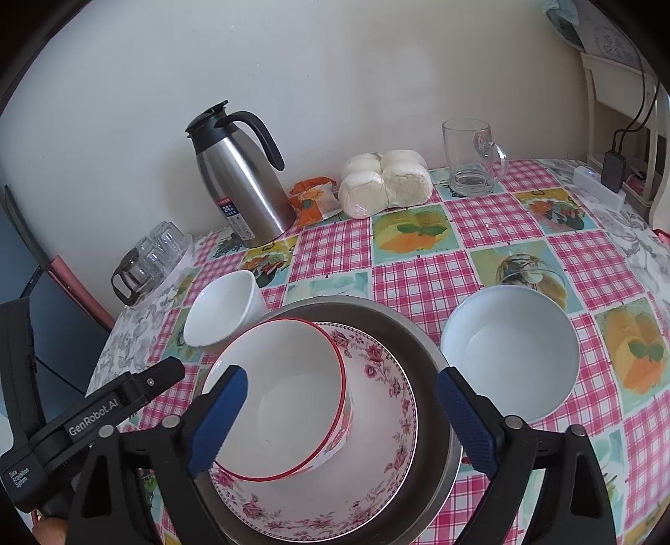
* **the point at (274,248) depth value:** 0.45 metres
* **the point at (248,359) distance from lens:** 0.20 metres
* **depth of the point at (374,492):** 0.13 metres
* **closer to viewer the point at (292,203) vs the point at (487,134):** the point at (487,134)
